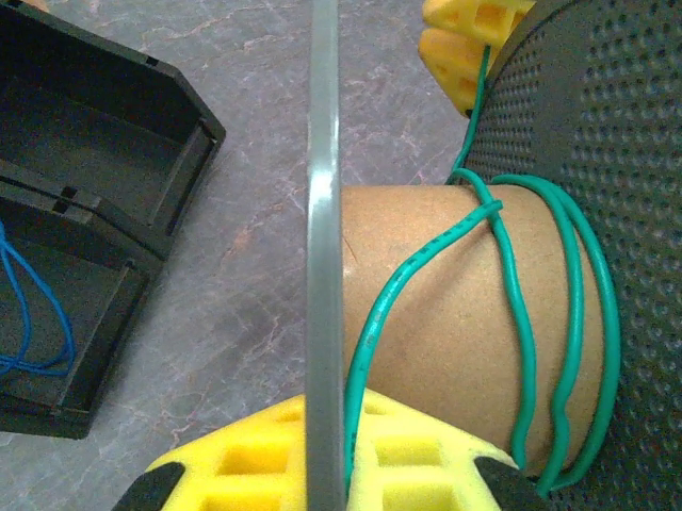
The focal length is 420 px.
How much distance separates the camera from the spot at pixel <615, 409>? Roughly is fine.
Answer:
Roughly 10 cm
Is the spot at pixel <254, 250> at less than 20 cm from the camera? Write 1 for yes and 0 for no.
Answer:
0
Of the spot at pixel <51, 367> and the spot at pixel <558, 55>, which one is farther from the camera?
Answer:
The spot at pixel <51, 367>
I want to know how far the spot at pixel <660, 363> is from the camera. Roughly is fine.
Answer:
Roughly 9 cm
